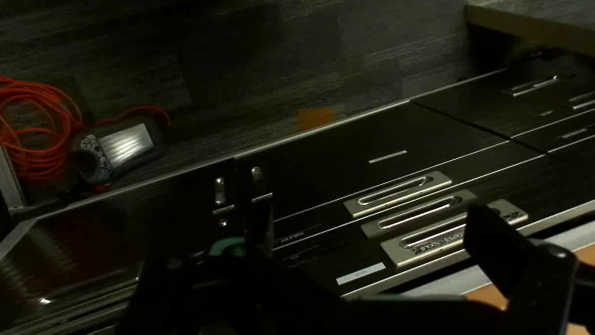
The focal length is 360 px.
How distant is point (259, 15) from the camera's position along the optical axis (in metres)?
1.137

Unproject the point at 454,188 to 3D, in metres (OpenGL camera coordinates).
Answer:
(0.288, -0.039, -0.660)

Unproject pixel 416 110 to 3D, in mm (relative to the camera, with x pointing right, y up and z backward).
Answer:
(371, 178, -1120)

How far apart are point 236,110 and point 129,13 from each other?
42.2 cm

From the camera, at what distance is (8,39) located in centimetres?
102.9

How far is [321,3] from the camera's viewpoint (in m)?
1.155

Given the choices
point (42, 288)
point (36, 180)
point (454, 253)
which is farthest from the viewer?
point (36, 180)

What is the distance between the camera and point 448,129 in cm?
92.1

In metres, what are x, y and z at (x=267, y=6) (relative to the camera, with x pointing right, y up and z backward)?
(-0.095, 0.506, -1.129)

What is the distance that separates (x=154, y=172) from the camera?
4.138ft

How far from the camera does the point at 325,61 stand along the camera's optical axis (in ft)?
4.046

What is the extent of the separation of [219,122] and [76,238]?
0.561m

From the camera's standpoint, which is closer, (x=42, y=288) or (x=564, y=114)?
(x=42, y=288)

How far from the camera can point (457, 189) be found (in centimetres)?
66.1

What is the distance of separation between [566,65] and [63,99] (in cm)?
158.8

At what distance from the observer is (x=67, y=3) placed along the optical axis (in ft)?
3.365

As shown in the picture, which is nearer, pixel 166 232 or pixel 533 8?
pixel 166 232

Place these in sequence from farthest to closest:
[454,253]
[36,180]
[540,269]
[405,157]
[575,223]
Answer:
[36,180] > [405,157] > [575,223] > [454,253] > [540,269]

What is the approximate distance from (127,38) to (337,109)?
2.346ft

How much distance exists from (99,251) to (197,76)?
62.5 centimetres

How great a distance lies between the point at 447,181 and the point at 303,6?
762 millimetres

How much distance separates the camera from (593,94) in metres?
0.903
